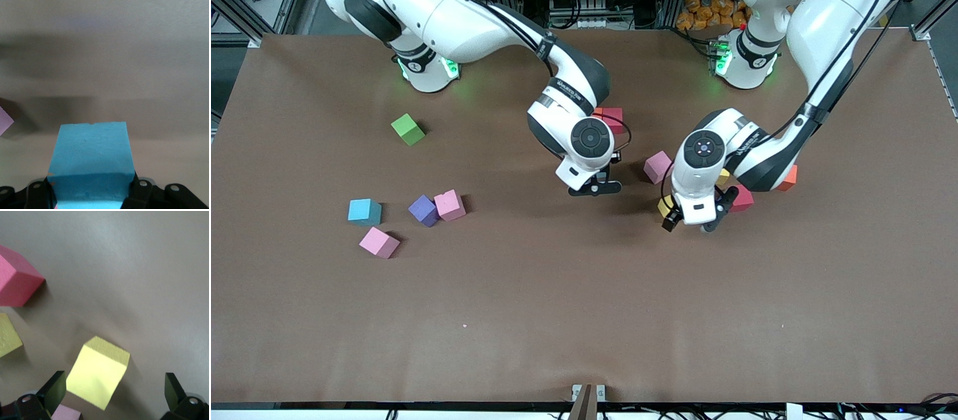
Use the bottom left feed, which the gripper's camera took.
left/right distance from the fingertips to the yellow block located at (98, 377)
(Unit: millimetres)
Answer: left: 24
Looking down the gripper's axis, how far ahead of the tips is the yellow block located at (98, 377) (millimetres)?
Answer: 40
